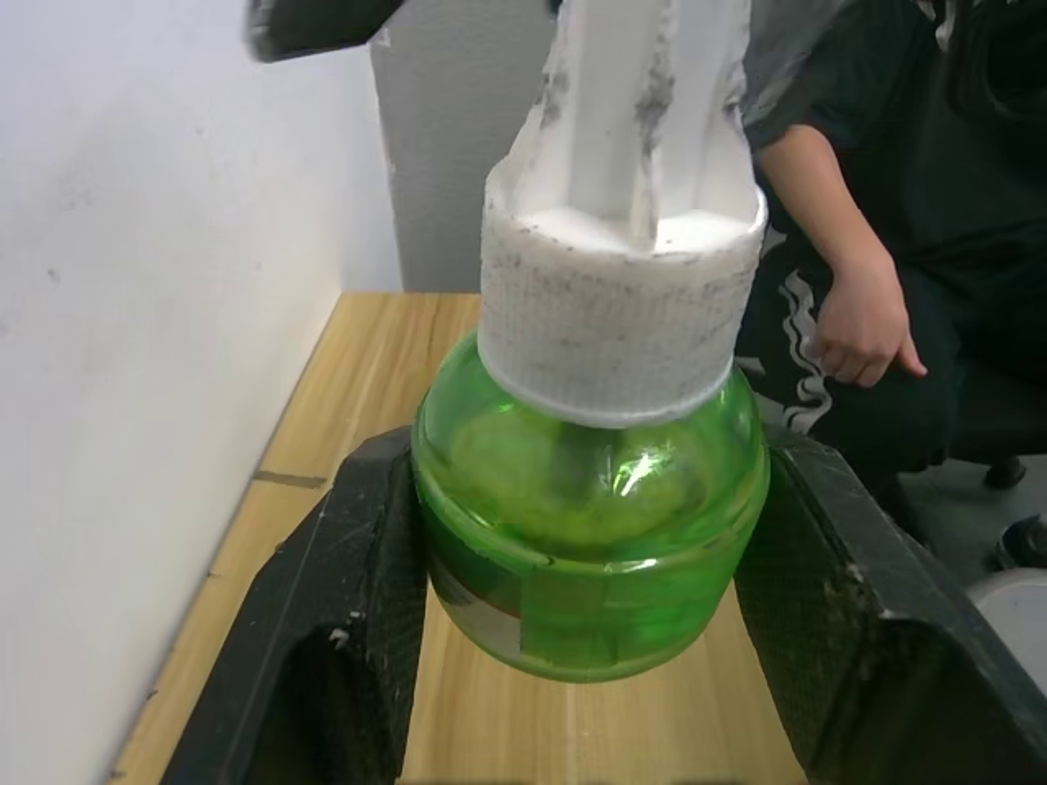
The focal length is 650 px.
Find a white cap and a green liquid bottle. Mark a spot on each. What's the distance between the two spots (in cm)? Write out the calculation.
White cap: at (627, 211), depth ≈ 5.4 cm
Green liquid bottle: at (586, 547), depth ≈ 6.3 cm
Difference in the image plane ≈ 3.0 cm
Depth difference = 6.3 − 5.4 = 0.9 cm
Total distance = √(difference in the image plane² + depth difference²) = √(3.0² + 0.9²) = 3.1 cm
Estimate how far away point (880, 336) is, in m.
0.620
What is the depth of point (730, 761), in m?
0.263
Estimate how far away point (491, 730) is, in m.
0.277
